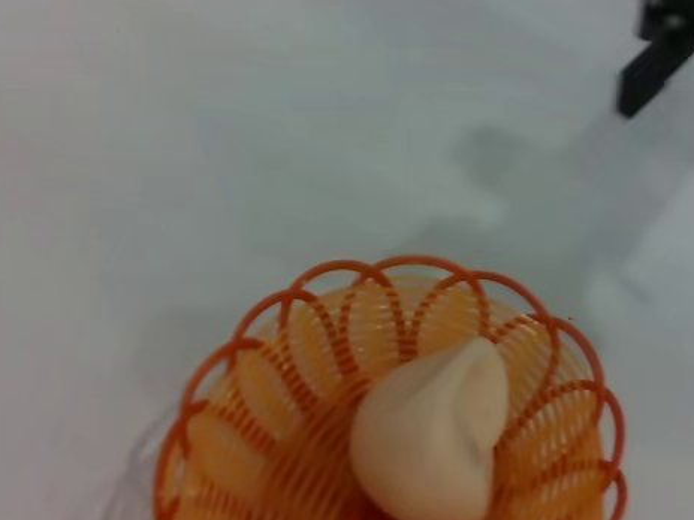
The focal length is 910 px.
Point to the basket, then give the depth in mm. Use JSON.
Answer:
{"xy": [235, 438], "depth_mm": 288}

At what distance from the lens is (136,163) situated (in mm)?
407

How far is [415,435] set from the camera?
278 mm

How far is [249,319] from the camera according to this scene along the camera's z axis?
11.72 inches

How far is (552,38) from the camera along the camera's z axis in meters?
0.582

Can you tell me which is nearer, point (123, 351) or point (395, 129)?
point (123, 351)

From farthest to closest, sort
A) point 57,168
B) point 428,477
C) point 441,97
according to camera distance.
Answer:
point 441,97, point 57,168, point 428,477

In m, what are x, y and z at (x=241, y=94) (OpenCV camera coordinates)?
(-0.052, -0.082, 0.459)

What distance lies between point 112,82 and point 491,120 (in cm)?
19.9

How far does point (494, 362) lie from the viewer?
302 mm

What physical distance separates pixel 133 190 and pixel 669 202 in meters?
0.281

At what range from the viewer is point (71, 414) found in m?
0.312

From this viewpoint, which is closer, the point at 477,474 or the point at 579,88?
the point at 477,474

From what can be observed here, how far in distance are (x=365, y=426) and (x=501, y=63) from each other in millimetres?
319

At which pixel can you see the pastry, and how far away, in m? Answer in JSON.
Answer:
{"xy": [433, 435], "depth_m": 0.278}

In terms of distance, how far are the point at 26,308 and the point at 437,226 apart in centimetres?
18.7

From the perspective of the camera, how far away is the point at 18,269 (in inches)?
13.77

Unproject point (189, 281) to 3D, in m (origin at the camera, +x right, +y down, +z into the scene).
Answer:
(-0.063, 0.009, 0.366)

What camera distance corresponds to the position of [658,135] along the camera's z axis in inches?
21.04
